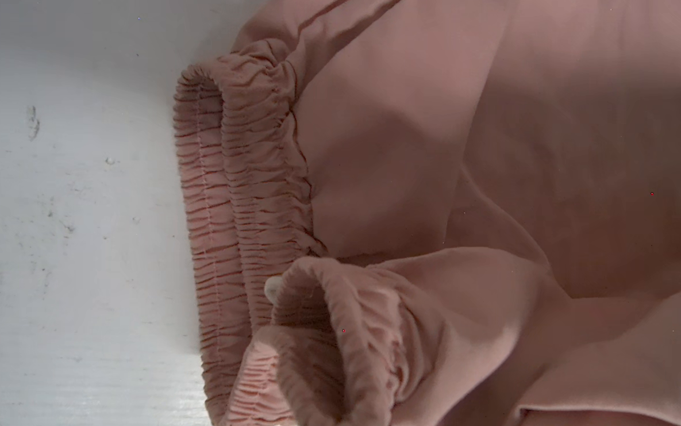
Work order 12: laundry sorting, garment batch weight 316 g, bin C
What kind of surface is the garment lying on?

A white, slightly scuffed surface

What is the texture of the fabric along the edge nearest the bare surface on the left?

Gathered and ruched, with puckered ridges

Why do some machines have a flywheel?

A flywheel stores rotational energy and helps keep the machine's speed steady.

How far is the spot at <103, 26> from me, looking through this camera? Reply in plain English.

That's 0.175 meters.

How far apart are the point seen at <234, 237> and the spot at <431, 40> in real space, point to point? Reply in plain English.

Close to 0.146 meters.

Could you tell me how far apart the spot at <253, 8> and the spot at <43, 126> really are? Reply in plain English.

~0.106 meters

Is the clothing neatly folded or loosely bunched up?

Loosely bunched up

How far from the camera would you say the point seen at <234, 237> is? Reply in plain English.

It's 0.185 meters away.

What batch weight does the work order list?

316 g

